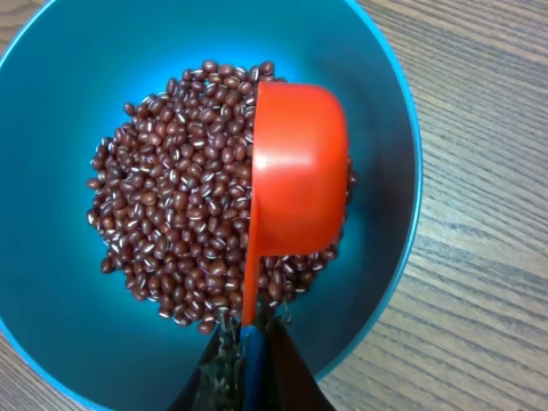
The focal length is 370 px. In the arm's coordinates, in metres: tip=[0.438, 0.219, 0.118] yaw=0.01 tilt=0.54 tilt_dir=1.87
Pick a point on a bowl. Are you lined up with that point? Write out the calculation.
Bowl: pixel (96, 53)
Where the gripper would land: (289, 295)
Gap right in the picture ≈ -0.083 m
Gap up in the picture ≈ 0.107 m
Picture right, in the arm's axes = (cos(yaw), sin(yaw)) = (cos(0.01), sin(0.01)) = (1.000, 0.010)
Picture up, in the arm's axes = (-sin(yaw), cos(yaw)) = (-0.010, 1.000)
Move = gap right × picture right + gap up × picture up = -0.083 × (1.000, 0.010) + 0.107 × (-0.010, 1.000) = (-0.084, 0.106) m
Target = tip + move = (0.438, 0.219) + (-0.084, 0.106) = (0.354, 0.325) m
Distance to move = √((-0.084)² + 0.106²) = 0.135 m
Lined up (within 0.02 m)? 0.135 ≥ 0.02, so no
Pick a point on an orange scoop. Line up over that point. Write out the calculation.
Orange scoop: pixel (301, 138)
Where the gripper would land: (289, 295)
Gap right in the picture ≈ 0.010 m
Gap up in the picture ≈ 0.055 m
Picture right, in the arm's axes = (cos(yaw), sin(yaw)) = (cos(0.01), sin(0.01)) = (1.000, 0.010)
Picture up, in the arm's axes = (-sin(yaw), cos(yaw)) = (-0.010, 1.000)
Move = gap right × picture right + gap up × picture up = 0.010 × (1.000, 0.010) + 0.055 × (-0.010, 1.000) = (0.009, 0.055) m
Target = tip + move = (0.438, 0.219) + (0.009, 0.055) = (0.447, 0.274) m
Distance to move = √(0.009² + 0.055²) = 0.056 m
Lined up before the move (within 0.02 m)? 0.056 ≥ 0.02, so no
